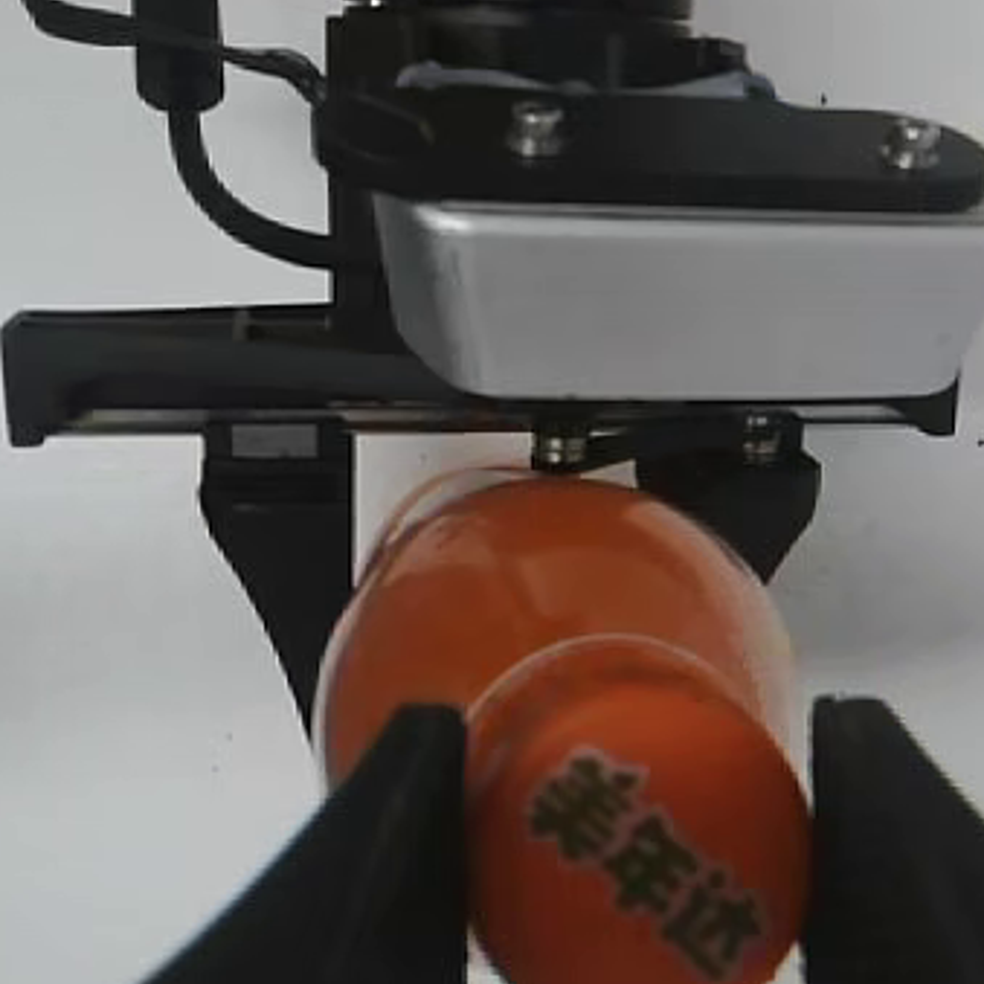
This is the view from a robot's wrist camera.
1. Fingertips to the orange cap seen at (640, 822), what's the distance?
0.01 meters
